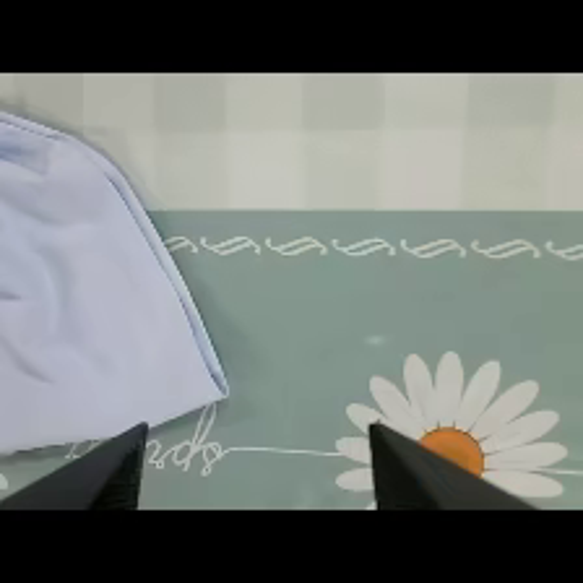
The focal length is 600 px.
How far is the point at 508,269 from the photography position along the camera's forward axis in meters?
0.307

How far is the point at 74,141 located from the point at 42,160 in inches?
0.84

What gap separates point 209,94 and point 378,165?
3.77 inches

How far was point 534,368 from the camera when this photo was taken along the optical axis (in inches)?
12.36

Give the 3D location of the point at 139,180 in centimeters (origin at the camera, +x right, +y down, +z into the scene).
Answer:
(-6.2, -8.0, 32.8)

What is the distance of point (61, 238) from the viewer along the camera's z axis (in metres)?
0.341

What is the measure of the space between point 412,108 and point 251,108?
3.22 inches

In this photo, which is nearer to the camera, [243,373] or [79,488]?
[79,488]

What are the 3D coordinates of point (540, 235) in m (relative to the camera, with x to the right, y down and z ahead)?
(0.145, -0.045, 0.302)

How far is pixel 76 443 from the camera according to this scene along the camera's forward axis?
36.4 centimetres

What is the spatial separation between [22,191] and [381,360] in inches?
8.77

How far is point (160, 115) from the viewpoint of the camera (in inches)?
12.57

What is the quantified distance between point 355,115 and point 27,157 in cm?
18.1

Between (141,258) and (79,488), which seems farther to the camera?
(141,258)

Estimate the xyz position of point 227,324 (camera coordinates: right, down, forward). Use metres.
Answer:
(-0.014, -0.001, 0.336)

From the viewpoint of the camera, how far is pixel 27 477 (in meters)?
0.374

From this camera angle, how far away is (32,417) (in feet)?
1.197

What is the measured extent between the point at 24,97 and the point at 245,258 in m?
0.150

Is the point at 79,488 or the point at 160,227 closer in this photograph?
the point at 79,488

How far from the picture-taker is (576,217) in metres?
0.298

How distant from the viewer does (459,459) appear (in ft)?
1.076
